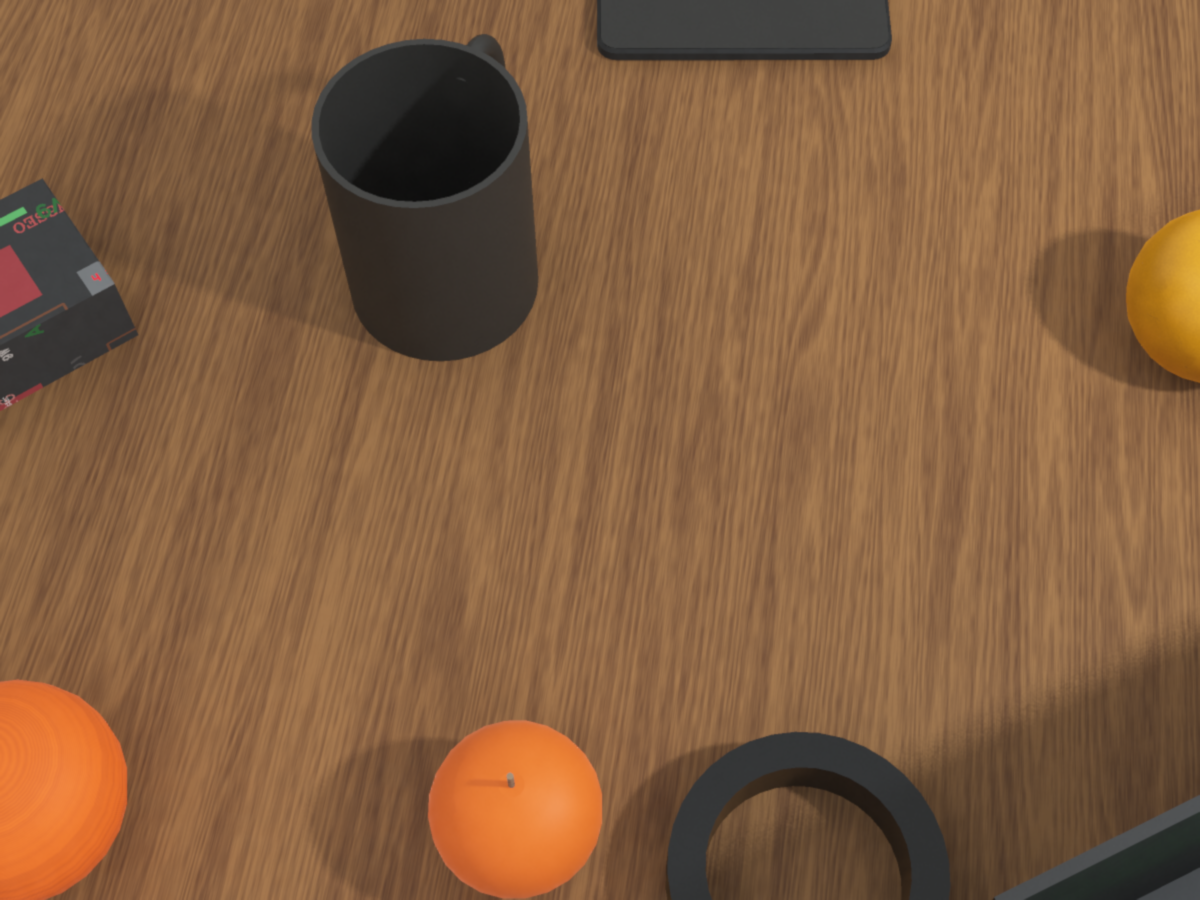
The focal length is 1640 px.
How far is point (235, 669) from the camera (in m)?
0.67
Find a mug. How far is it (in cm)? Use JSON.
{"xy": [430, 150], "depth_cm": 74.1}
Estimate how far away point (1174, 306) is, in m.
0.69
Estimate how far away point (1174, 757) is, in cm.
65.0
